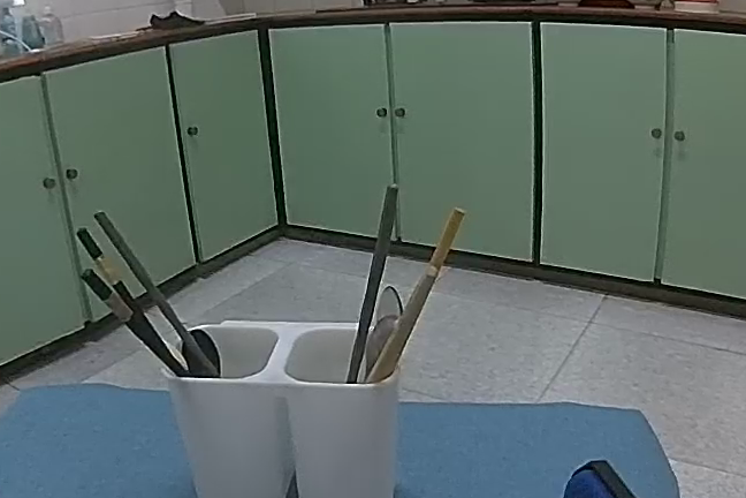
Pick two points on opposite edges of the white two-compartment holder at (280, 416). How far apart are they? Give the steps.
Physical size ≈ 14.3 cm
Edges: (178, 420), (396, 424)
Size in pixels = √((396 − 178)² + (424 − 420)²) = 218 px
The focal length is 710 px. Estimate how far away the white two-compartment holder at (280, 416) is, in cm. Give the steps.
Distance = focal length × physical size ÷ size in pixels = 710 × 14.3 ÷ 218 = 46.6 cm
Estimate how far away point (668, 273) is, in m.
1.712
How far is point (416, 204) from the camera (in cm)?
216.6
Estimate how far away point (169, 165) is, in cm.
205.9
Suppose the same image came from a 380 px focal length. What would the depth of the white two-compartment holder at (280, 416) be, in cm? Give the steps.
Distance = focal length × physical size ÷ size in pixels = 380 × 14.3 ÷ 218 = 24.9 cm
